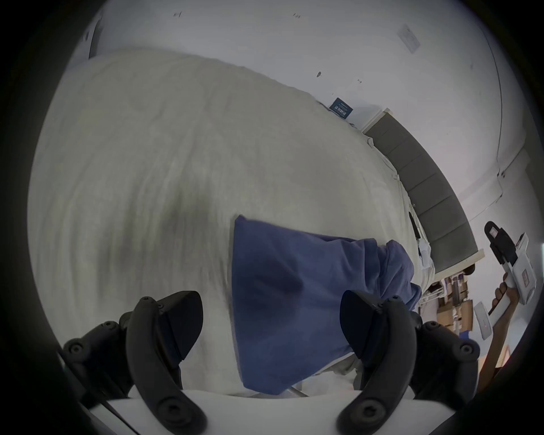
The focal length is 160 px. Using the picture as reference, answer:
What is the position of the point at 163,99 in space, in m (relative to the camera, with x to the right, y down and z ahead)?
(-0.200, -0.218, 0.197)

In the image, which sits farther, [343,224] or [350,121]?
[350,121]

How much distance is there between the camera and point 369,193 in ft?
1.388

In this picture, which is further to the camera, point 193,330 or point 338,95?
point 338,95

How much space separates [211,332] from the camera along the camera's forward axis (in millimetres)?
107

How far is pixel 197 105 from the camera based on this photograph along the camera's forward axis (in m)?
0.231

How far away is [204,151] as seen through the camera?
0.190 meters

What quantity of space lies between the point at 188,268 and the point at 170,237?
0.108 feet

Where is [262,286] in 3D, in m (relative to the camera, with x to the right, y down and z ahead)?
(-0.010, 0.067, 0.147)

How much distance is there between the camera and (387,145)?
2.814 feet

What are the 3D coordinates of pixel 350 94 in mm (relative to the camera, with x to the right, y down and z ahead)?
(564, -900, 848)

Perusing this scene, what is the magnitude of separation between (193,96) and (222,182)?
238mm

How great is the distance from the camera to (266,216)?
19.2cm

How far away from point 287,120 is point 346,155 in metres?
0.229

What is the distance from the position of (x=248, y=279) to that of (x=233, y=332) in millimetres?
52

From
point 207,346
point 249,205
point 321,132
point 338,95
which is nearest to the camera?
point 207,346

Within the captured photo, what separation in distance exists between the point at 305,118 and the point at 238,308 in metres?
0.545

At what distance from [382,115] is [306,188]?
128.2 centimetres

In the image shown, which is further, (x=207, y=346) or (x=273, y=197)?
(x=273, y=197)

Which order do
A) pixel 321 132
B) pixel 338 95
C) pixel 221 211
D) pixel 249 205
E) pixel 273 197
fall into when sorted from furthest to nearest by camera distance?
pixel 338 95, pixel 321 132, pixel 273 197, pixel 249 205, pixel 221 211

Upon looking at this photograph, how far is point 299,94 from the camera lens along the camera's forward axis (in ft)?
2.311

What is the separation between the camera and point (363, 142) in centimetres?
78.1

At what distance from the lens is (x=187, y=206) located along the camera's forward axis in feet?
0.483
